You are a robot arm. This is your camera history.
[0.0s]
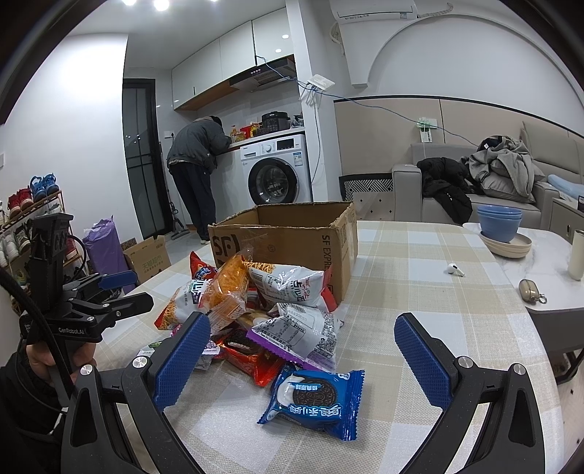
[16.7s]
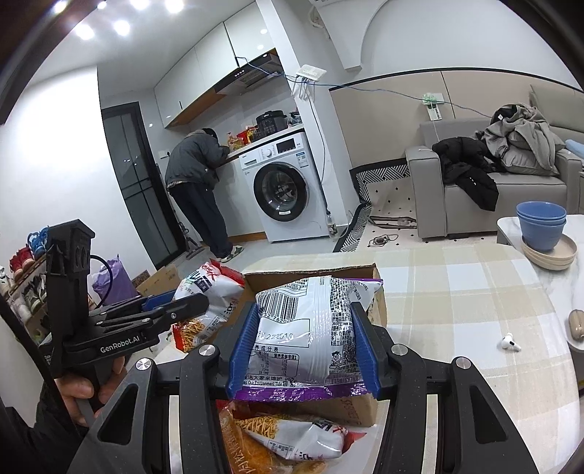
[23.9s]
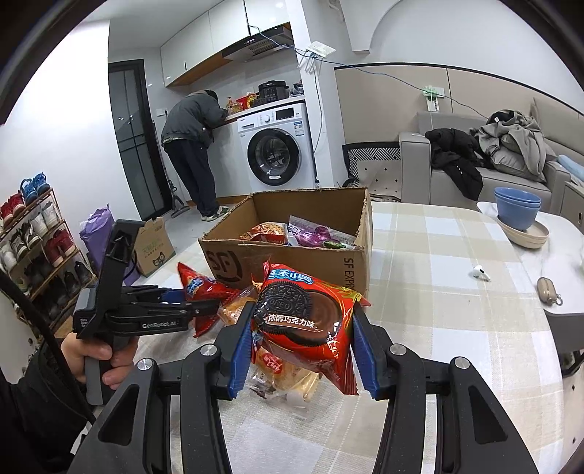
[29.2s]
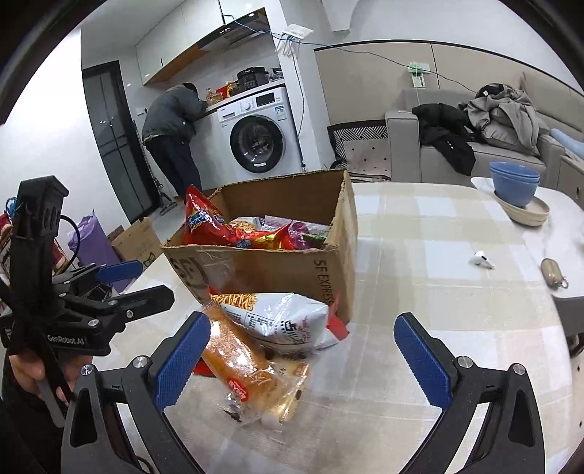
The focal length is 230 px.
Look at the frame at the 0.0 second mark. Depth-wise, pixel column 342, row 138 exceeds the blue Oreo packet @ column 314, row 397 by two hundred forty centimetres.
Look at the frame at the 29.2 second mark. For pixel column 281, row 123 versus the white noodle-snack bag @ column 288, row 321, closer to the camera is the white noodle-snack bag @ column 288, row 321.
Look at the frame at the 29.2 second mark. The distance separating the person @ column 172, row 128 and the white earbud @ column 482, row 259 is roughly two hundred nineteen centimetres.
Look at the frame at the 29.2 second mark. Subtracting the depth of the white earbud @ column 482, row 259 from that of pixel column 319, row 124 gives one hundred eighty-eight centimetres.
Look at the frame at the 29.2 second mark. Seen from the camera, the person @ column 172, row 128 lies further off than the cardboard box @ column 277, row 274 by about one hundred thirty-two centimetres.
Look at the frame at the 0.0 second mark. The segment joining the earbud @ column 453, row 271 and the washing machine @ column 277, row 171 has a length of two hundred thirty-one centimetres.
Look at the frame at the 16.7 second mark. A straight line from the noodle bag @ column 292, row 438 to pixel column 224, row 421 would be six centimetres long.
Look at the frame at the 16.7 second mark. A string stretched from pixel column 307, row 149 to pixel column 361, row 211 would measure one hundred two centimetres.
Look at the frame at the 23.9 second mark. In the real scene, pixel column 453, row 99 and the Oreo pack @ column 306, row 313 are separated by two hundred ninety-one centimetres, point to point.
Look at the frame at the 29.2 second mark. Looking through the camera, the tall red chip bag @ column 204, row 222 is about twenty-five centimetres away.
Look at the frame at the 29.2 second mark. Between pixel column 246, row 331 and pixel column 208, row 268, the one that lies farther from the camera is pixel column 208, row 268.
